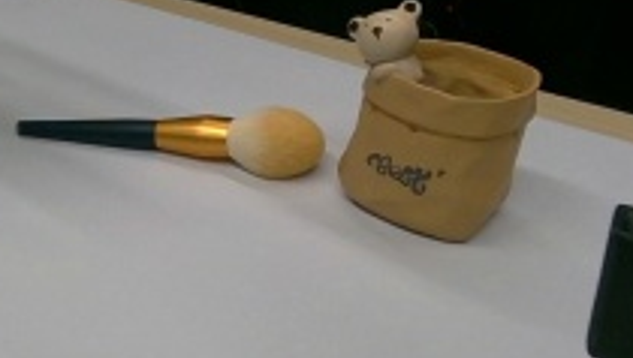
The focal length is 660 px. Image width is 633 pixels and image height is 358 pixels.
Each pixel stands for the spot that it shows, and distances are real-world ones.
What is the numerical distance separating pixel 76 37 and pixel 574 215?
0.412m

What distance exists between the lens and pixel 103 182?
1.162ft

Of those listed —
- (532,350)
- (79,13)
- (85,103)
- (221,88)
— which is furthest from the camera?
(79,13)

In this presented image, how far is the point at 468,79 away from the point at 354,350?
159 millimetres

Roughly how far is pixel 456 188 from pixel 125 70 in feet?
0.939

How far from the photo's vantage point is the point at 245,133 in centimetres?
36.0

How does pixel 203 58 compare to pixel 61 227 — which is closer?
pixel 61 227

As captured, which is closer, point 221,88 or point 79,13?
point 221,88

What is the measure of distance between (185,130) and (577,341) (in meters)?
0.221

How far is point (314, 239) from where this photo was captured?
32.5 centimetres

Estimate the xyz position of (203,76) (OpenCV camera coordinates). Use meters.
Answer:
(-0.086, -0.078, 0.489)

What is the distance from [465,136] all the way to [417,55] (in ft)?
0.213

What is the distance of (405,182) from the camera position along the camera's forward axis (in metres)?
0.321

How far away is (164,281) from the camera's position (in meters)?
0.287

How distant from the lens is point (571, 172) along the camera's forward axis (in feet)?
1.312

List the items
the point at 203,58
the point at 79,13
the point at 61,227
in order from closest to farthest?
the point at 61,227, the point at 203,58, the point at 79,13

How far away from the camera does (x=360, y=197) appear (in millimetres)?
342

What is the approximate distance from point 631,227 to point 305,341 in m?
0.195

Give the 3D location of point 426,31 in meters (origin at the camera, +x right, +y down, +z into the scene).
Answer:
(0.289, -0.403, 1.851)

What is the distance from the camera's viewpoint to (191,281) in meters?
0.289

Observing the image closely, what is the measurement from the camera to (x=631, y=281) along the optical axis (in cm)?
8.3

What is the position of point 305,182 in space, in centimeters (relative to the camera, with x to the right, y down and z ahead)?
(-0.7, 0.2, 37.0)

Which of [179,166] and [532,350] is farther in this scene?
[179,166]
